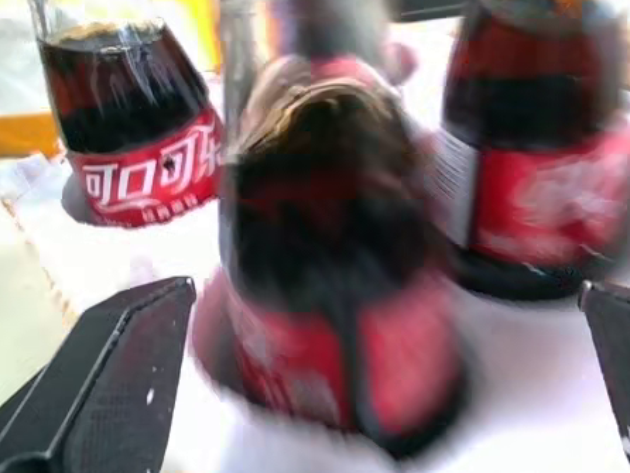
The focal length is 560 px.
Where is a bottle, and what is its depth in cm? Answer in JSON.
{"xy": [534, 175], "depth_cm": 14.2}
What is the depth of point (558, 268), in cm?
15.3
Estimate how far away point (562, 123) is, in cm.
13.4
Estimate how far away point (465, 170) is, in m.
0.153
